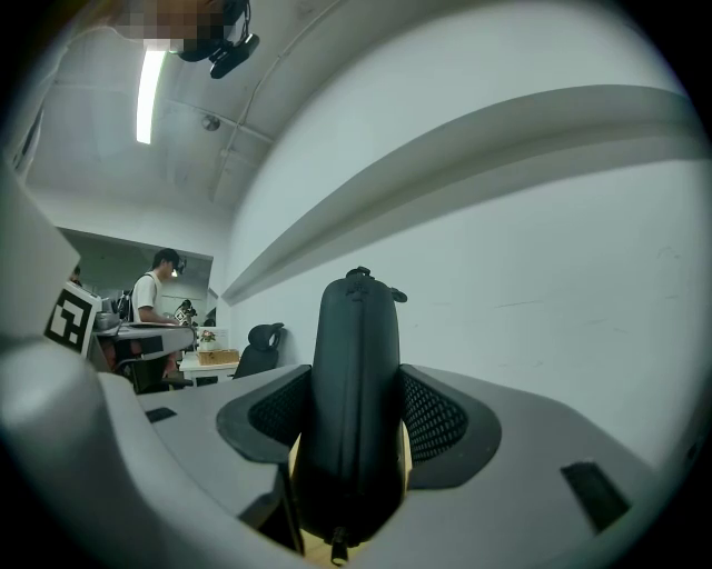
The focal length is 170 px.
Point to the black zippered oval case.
[353, 401]
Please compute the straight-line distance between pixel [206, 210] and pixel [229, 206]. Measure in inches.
About 18.0 inches
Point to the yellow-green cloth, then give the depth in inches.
Can't see any yellow-green cloth
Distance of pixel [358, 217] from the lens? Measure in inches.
About 26.4 inches
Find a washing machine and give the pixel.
Washing machine not visible
